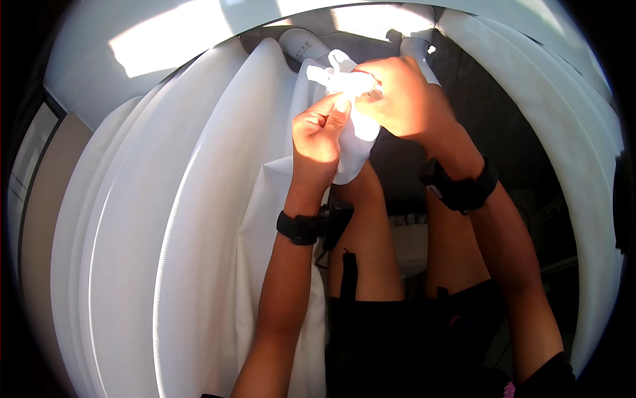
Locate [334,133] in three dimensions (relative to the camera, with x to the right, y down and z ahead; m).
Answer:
(0.016, -0.075, 0.208)

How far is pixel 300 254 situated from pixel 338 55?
11.83 inches

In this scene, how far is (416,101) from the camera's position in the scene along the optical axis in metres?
0.147

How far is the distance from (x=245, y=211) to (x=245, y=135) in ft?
0.400

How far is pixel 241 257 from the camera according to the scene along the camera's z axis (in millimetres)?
289

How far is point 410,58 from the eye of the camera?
0.146 meters

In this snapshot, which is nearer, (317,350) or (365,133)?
(365,133)

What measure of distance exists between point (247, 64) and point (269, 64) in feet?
0.262

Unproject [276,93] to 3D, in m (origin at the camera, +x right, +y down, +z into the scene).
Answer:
(-0.101, -0.263, 0.429)

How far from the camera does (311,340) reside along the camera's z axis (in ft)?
0.977

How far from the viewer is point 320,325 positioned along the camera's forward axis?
318mm

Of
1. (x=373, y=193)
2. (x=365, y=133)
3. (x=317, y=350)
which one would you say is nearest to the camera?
(x=365, y=133)

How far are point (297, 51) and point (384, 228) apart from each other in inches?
21.89

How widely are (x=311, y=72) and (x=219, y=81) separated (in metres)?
0.286

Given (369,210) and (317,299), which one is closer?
(317,299)

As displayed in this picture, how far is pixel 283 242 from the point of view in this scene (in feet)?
0.785

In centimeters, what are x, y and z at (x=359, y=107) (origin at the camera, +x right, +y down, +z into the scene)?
(4.1, -9.9, 19.0)

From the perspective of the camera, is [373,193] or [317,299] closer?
[317,299]

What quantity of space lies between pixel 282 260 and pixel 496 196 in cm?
25.3

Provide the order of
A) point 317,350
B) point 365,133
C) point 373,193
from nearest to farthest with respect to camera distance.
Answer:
point 365,133
point 317,350
point 373,193

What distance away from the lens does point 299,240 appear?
23.6 centimetres

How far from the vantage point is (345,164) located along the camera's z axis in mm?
266

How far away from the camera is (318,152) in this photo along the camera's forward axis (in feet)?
0.679
